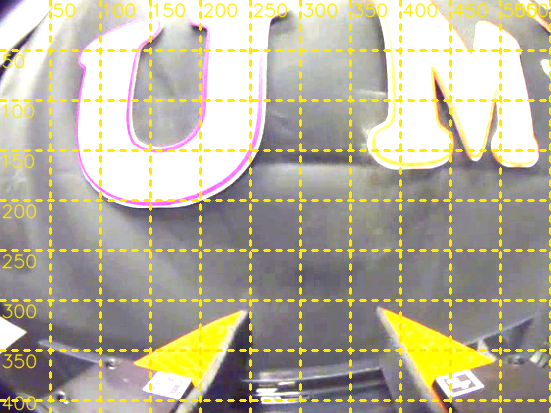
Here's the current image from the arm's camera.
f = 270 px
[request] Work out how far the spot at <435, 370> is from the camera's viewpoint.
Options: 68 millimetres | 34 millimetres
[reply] 68 millimetres
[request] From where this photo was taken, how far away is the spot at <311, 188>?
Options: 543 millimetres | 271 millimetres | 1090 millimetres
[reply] 271 millimetres
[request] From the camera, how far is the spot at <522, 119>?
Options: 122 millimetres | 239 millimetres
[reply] 239 millimetres
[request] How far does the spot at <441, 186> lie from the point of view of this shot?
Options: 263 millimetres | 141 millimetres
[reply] 263 millimetres
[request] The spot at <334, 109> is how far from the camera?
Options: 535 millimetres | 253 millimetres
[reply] 253 millimetres
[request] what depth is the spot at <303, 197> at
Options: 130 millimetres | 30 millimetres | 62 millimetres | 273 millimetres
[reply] 273 millimetres
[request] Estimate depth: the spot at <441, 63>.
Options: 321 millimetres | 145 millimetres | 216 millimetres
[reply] 216 millimetres
